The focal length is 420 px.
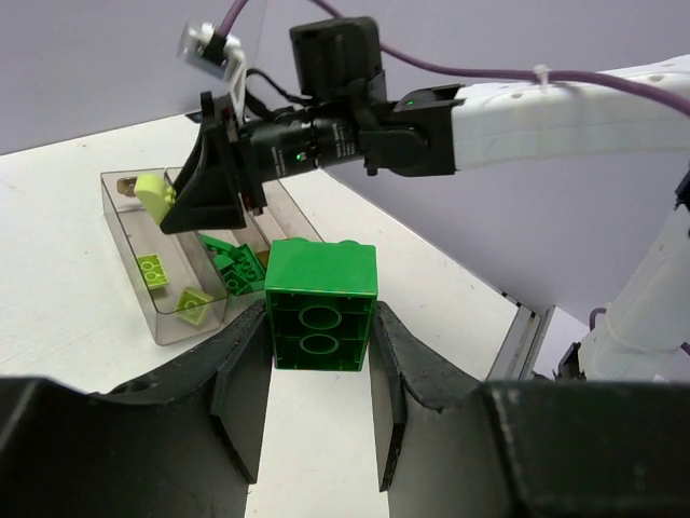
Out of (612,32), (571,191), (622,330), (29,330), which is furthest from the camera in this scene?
(571,191)

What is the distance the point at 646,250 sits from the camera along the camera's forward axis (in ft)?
2.096

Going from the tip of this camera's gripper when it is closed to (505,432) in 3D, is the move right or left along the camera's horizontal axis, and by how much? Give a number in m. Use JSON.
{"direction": "right", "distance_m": 0.020}

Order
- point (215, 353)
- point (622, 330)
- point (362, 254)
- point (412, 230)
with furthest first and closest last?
point (412, 230) > point (622, 330) > point (362, 254) > point (215, 353)

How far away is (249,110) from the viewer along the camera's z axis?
1.339 ft

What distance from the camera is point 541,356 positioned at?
647mm

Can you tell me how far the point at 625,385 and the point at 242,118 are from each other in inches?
14.01

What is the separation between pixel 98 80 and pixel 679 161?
2.731ft

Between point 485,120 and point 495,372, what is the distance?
0.400m

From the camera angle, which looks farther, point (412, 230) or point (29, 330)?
point (412, 230)

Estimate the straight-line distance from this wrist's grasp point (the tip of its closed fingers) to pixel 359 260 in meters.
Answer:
0.034

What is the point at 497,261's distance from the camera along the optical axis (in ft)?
2.534

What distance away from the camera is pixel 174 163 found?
0.687 meters

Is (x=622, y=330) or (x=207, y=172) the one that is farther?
(x=622, y=330)

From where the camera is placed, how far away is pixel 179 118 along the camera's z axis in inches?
30.82

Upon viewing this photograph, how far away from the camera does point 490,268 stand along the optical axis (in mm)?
787

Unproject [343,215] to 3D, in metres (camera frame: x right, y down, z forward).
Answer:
(0.011, -0.083, 0.743)

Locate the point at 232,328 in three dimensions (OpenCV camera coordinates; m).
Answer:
(-0.028, 0.018, 0.114)

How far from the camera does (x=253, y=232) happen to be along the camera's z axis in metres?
0.566

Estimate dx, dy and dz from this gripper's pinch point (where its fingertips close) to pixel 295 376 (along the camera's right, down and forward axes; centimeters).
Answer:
(-4.2, 11.4, 34.2)

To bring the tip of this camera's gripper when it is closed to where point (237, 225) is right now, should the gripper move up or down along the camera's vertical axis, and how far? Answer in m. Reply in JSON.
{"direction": "up", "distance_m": 0.052}

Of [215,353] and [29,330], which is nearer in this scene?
[215,353]

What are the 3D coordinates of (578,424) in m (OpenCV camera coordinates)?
(0.018, 0.012, 0.032)

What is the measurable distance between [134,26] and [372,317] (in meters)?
0.685

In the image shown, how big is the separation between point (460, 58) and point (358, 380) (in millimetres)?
513

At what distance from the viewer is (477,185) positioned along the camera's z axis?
2.395 ft

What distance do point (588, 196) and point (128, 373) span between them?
0.674 meters
